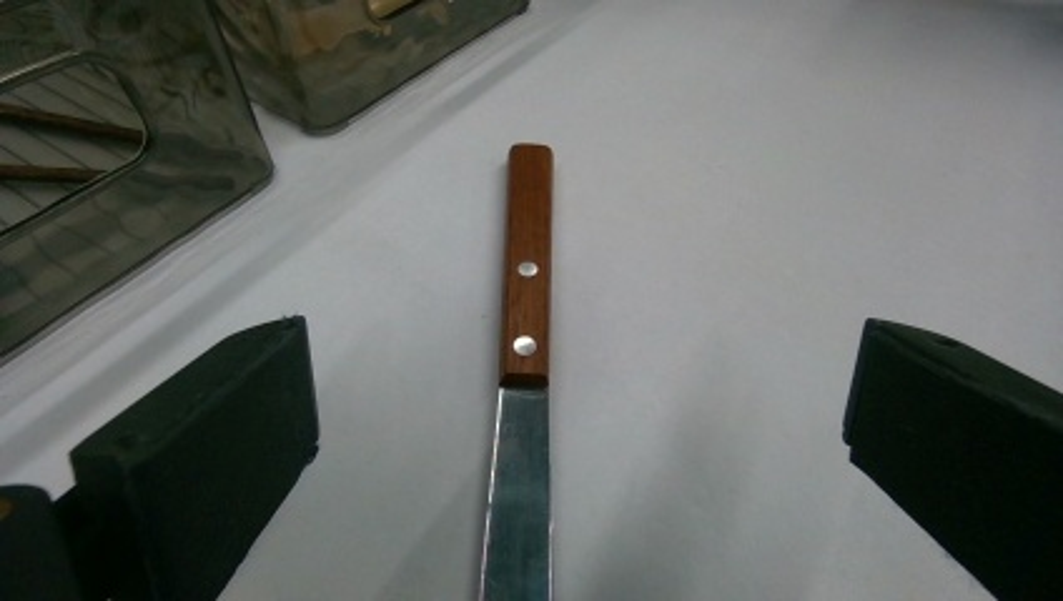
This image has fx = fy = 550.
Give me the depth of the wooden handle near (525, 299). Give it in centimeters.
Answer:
15.5cm
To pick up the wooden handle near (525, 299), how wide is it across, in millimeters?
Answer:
13mm
